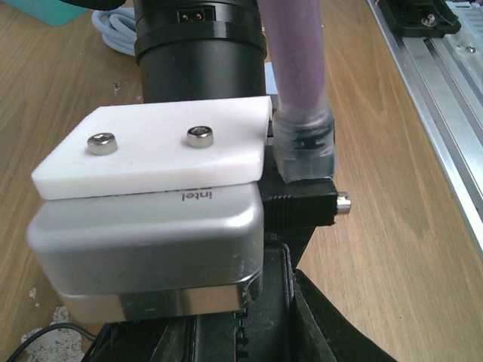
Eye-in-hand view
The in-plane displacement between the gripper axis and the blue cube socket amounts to 0.185 m left and 0.100 m up.
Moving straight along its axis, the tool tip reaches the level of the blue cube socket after 0.267 m.
